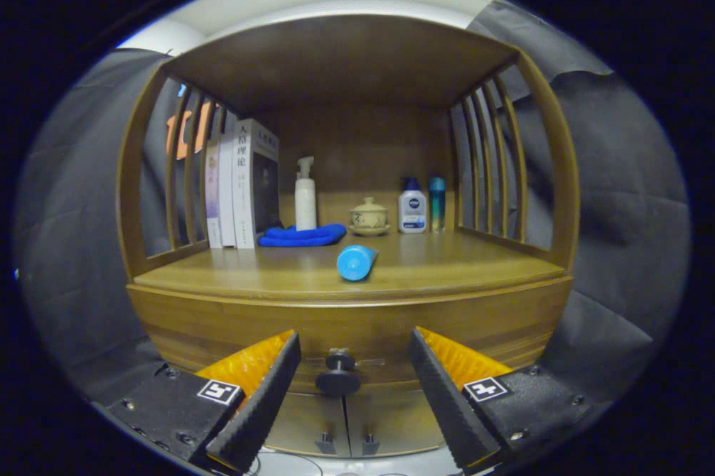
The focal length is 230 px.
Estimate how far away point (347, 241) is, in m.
0.41
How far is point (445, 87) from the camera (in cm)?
33.7
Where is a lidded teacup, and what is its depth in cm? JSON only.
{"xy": [369, 215], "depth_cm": 44.3}
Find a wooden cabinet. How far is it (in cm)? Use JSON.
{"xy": [348, 325], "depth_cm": 17.6}
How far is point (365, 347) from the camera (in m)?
0.18
